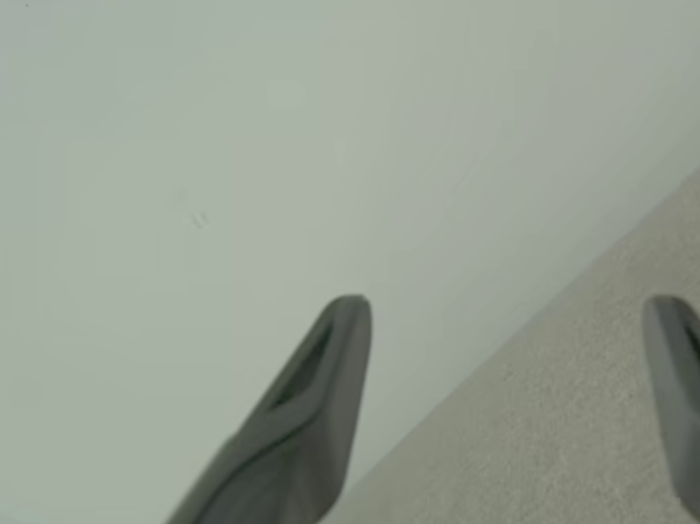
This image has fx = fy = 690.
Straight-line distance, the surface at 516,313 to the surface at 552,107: 22.7 cm.
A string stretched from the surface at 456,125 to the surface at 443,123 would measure 1.2 cm.
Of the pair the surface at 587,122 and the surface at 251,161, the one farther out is the surface at 251,161.
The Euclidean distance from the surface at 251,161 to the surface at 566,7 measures 33.0 cm.
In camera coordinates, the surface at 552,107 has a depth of 60.2 cm.
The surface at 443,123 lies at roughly 63.5 cm from the camera.
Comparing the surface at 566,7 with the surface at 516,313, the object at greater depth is the surface at 516,313.
